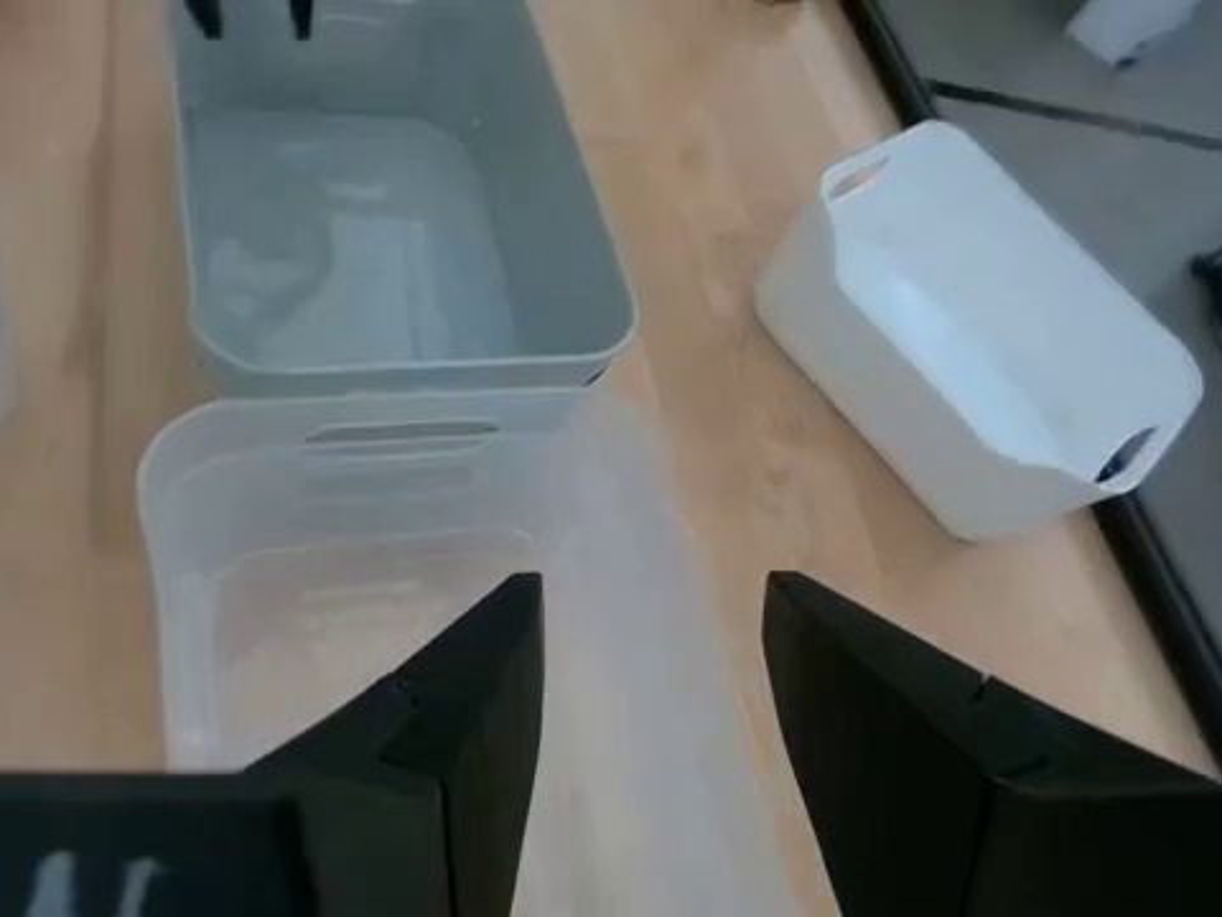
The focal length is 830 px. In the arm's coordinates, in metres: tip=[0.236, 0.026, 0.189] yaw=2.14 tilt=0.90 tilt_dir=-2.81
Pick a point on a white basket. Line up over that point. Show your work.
White basket: pixel (1009, 378)
Spot straight below the gripper: (438, 791)
Offset right in the picture ≈ 0.308 m
Offset up in the picture ≈ 0.237 m
Picture right, in the arm's axes = (cos(yaw), sin(yaw)) = (cos(2.14), sin(2.14)) = (-0.539, 0.842)
Picture up, in the arm's axes = (-sin(yaw), cos(yaw)) = (-0.842, -0.539)
Move = offset right · picture right + offset up · picture up = 0.308 · (-0.539, 0.842) + 0.237 · (-0.842, -0.539) = (-0.366, 0.132) m
Goal = tip + move = (0.236, 0.026) + (-0.366, 0.132) = (-0.130, 0.158) m
Length of the move = √((-0.366)² + 0.132²) = 0.389 m
Lined up already (within 0.02 m)? 0.389 ≥ 0.02, so no
